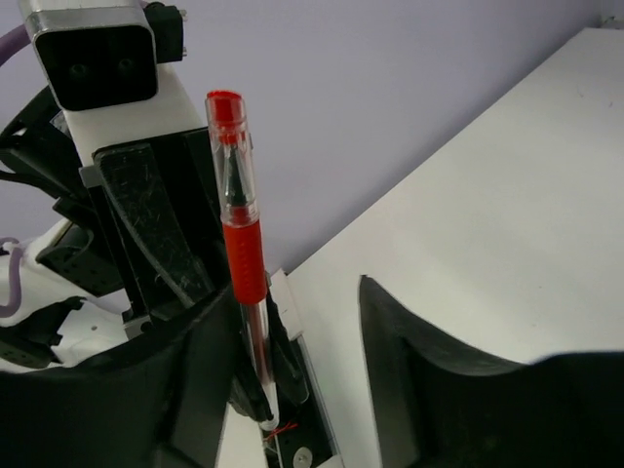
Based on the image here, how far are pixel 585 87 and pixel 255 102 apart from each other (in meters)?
0.49

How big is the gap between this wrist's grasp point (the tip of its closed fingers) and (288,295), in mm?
566

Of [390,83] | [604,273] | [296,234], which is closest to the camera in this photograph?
[604,273]

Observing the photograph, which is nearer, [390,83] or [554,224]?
[554,224]

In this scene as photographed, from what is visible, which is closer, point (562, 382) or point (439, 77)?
point (562, 382)

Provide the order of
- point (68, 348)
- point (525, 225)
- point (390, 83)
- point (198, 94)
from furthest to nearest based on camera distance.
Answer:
point (390, 83) > point (198, 94) > point (525, 225) > point (68, 348)

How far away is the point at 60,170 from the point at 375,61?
52.0 cm

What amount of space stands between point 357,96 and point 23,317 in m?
0.55

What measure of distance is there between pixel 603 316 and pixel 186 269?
40.5cm

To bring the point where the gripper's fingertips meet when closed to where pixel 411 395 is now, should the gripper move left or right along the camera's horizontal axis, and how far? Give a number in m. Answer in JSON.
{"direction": "right", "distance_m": 0.022}

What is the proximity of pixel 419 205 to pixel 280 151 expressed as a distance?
25.0 centimetres

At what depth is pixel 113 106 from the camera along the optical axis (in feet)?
0.54

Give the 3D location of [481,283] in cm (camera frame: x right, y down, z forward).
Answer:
(20.8, 5.8, 47.8)

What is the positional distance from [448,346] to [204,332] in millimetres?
57

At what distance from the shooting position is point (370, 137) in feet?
2.21

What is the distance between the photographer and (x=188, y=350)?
0.274 ft

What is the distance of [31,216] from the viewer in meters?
0.56

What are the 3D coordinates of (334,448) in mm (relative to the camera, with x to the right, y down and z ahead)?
(26, 259, 467)

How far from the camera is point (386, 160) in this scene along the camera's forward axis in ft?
2.31

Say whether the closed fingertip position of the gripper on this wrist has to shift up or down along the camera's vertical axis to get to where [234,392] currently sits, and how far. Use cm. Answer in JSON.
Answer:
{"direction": "down", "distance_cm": 3.9}

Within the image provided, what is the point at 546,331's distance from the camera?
1.302 feet

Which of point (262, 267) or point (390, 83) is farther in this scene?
point (390, 83)

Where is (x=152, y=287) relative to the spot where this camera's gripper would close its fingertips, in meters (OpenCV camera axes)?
(-0.068, 0.004, 0.025)

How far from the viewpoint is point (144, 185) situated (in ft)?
0.51

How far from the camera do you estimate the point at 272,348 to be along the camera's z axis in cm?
14.4

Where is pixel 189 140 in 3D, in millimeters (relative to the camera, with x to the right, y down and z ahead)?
(-54, -42, 168)

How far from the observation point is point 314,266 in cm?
71.6
